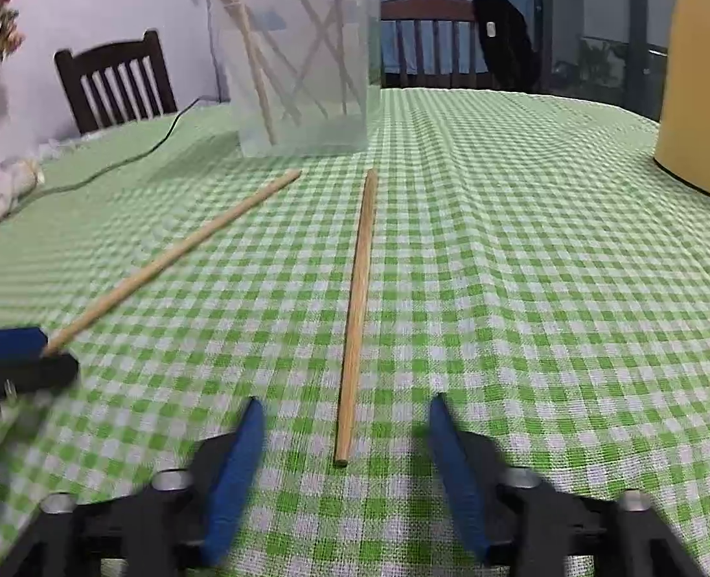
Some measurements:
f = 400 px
(1) What distance is there between the spot at pixel (452, 484) and the spot at pixel (619, 228)?
(A) 23cm
(B) 48cm
Solution: A
(2) What's the distance between the spot at pixel (512, 230) and the spot at pixel (170, 18)?
(A) 56cm
(B) 174cm
(C) 98cm
Solution: B
(3) Is the spot at pixel (170, 18) in excess of 65cm from the lens?
(A) No
(B) Yes
Solution: B
(4) If you measured from the camera, would the spot at pixel (512, 230) or the spot at pixel (577, 458) be closer?
(A) the spot at pixel (512, 230)
(B) the spot at pixel (577, 458)
Solution: B
(5) What margin of depth does the spot at pixel (619, 228) have over the spot at pixel (452, 484)?
(A) 58cm
(B) 36cm
(C) 22cm
(D) 14cm
Solution: D
(6) How far back from the lens is the spot at pixel (75, 362)?
(A) 14cm
(B) 28cm
(C) 7cm
Solution: A
(7) the camera and the spot at pixel (65, 287) more than 10cm apart?
(A) No
(B) Yes
Solution: B
